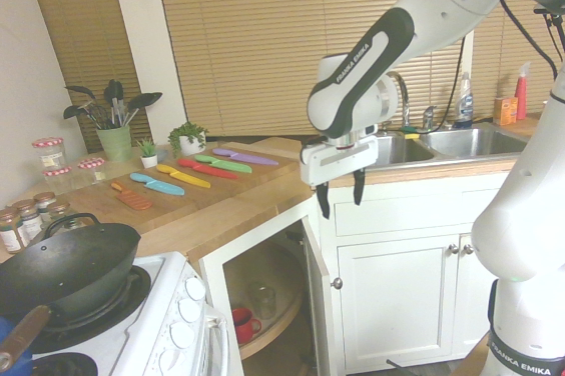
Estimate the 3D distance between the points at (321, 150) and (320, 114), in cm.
14.9
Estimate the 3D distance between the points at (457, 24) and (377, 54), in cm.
11.4
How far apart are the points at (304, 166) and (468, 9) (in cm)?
42.5
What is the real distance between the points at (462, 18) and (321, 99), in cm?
24.7
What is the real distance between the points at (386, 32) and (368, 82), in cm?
7.7
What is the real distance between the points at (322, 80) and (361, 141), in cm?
16.2
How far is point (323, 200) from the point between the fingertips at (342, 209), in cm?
6.9
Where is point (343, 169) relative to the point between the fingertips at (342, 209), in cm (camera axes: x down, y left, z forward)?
-9.1, 0.1, -6.5
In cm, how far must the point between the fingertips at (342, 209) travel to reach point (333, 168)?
12.7
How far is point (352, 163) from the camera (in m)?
0.880
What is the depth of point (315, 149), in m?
0.814
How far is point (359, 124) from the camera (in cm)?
70.0
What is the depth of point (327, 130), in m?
0.684
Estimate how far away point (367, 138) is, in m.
0.870
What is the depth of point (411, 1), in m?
0.545
